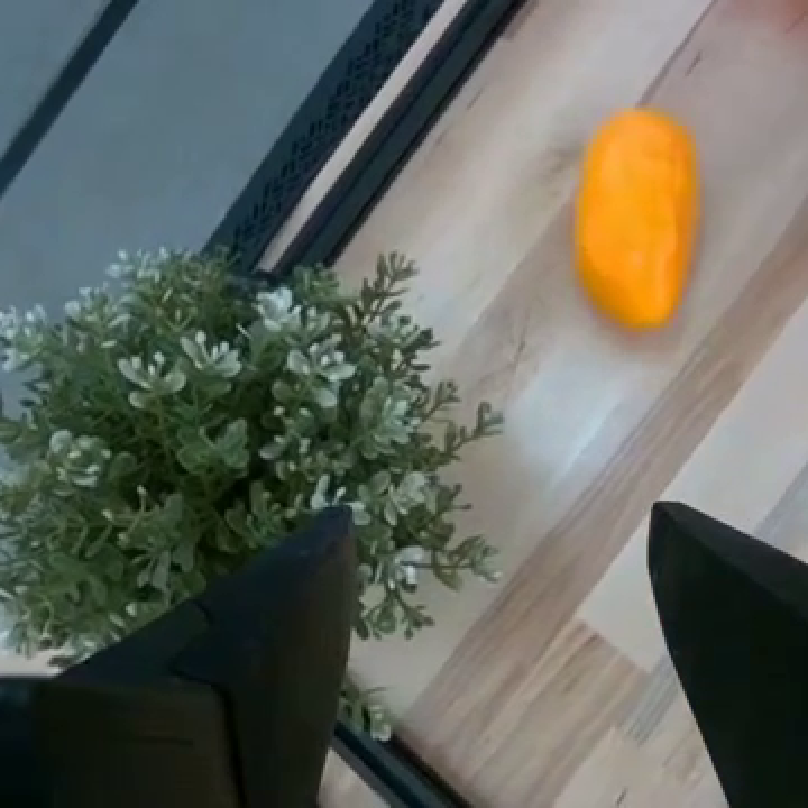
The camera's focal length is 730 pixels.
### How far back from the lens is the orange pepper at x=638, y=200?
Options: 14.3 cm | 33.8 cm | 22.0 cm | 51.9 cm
33.8 cm

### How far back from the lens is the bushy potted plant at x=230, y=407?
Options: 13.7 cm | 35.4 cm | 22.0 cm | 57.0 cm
22.0 cm

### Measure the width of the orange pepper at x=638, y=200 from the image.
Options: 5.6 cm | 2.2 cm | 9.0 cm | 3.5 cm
5.6 cm

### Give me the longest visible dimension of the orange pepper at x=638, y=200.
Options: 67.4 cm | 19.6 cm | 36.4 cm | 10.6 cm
10.6 cm

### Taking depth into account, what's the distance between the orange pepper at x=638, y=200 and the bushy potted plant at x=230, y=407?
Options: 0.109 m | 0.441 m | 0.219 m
0.219 m

